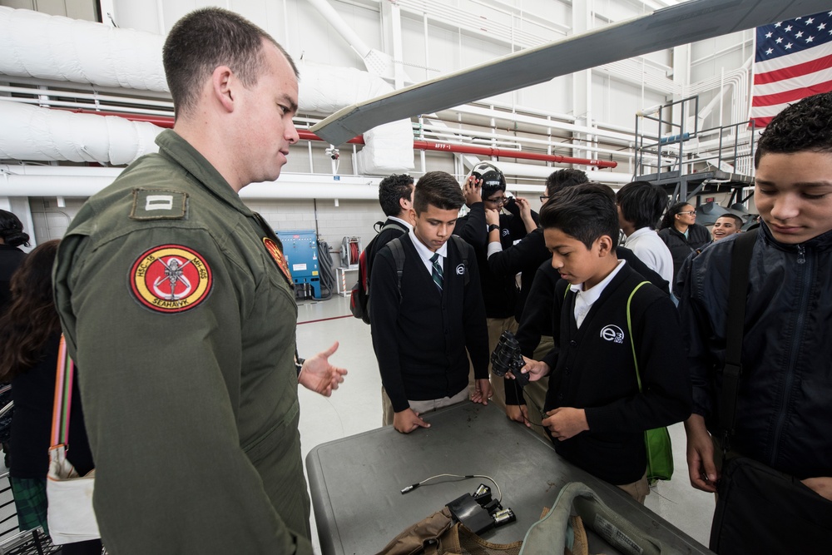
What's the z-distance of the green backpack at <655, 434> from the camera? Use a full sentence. The green backpack at <655, 434> appears at a camera distance of 988 mm.
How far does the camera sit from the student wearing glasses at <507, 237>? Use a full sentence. The distance from the camera to the student wearing glasses at <507, 237> comes out to 1934 mm.
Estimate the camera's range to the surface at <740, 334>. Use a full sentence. The surface at <740, 334> sits 844 mm from the camera.
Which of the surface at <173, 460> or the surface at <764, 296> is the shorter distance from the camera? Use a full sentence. Between the surface at <173, 460> and the surface at <764, 296>, the one more in the foreground is the surface at <173, 460>.
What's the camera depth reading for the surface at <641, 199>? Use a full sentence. The depth of the surface at <641, 199> is 1605 mm.
